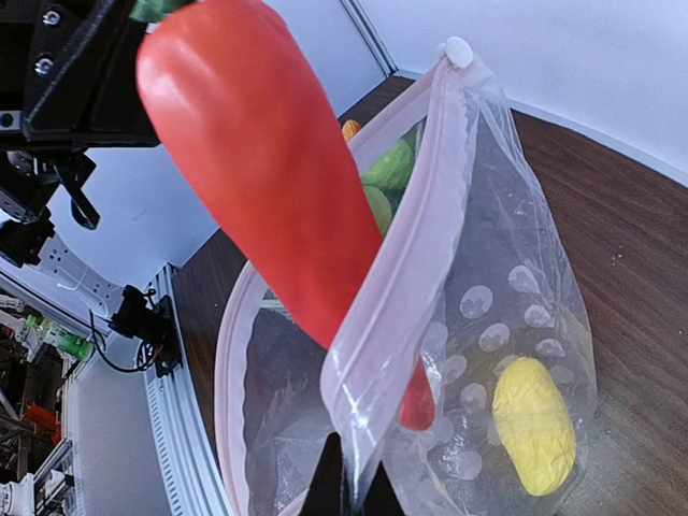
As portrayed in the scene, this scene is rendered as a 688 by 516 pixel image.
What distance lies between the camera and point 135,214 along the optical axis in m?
0.72

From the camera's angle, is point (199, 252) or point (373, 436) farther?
point (199, 252)

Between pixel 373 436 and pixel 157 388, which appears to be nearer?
pixel 373 436

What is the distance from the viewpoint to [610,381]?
0.885 ft

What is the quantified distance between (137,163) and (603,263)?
824 millimetres

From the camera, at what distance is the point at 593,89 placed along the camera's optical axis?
380mm

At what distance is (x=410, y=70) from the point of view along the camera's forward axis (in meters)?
0.76

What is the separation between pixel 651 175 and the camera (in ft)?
1.12

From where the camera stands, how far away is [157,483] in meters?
0.47

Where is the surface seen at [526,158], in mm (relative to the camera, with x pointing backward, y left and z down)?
(-458, -248, -136)

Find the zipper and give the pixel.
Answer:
(400, 269)

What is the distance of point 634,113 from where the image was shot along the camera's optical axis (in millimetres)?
344

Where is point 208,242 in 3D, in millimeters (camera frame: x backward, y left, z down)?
(-774, 315, -30)

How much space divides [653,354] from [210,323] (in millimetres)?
650

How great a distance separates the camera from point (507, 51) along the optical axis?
46.8 centimetres

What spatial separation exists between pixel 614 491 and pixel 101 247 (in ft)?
3.19

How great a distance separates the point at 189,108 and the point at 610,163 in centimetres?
49.4

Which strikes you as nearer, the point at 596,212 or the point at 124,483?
the point at 596,212
